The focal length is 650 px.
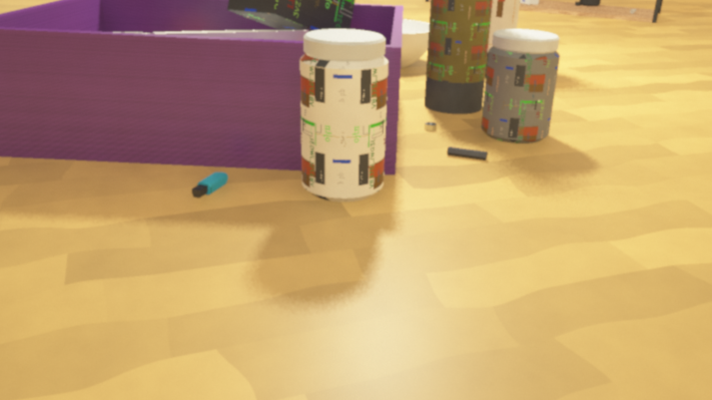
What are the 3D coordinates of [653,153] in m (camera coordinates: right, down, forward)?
(0.325, -0.051, 0.690)

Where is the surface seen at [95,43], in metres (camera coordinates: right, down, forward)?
(-0.229, -0.138, 0.584)

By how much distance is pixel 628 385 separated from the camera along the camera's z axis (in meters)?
0.338

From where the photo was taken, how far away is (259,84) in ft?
1.926

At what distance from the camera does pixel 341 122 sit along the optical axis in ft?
1.700

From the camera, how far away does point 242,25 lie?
0.855 m

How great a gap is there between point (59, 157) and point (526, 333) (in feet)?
1.547

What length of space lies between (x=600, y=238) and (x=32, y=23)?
0.610 meters

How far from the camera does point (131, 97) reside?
1.971ft

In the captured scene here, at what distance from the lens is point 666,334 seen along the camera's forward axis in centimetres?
38.0

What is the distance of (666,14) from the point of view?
72.74 inches

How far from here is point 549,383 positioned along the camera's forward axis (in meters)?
0.339

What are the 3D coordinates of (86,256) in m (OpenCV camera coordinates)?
(-0.185, 0.039, 0.458)

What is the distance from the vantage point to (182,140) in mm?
614
